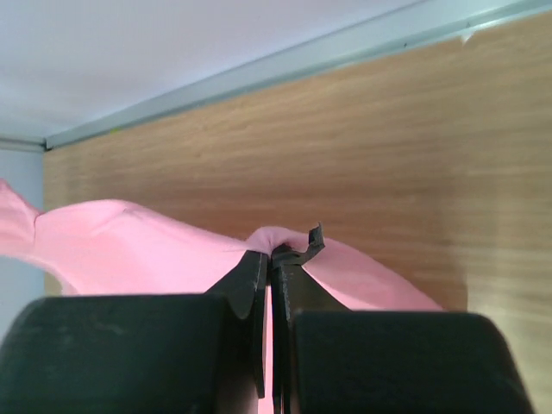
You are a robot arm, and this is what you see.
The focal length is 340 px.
**Question:** between the point at <132, 243> and the point at <39, 206> which is further from camera
**Answer:** The point at <39, 206>.

**Question:** At what distance from the camera does the point at <350, 151> appear?
**Answer:** Around 256 mm.

**Question:** From the viewpoint of this shot, is the point at <229, 159> under 400 mm away? Answer yes or no.
**Answer:** Yes.

**Question:** The point at <366, 127> and the point at <529, 65>: distance?
**Answer:** Around 99 mm.

**Question:** Please report the distance between the lens and the point at <529, 65>.
**Answer:** Around 188 mm.

**Question:** How far back from the lens is the point at <366, 127>?
**Answer:** Around 248 mm.

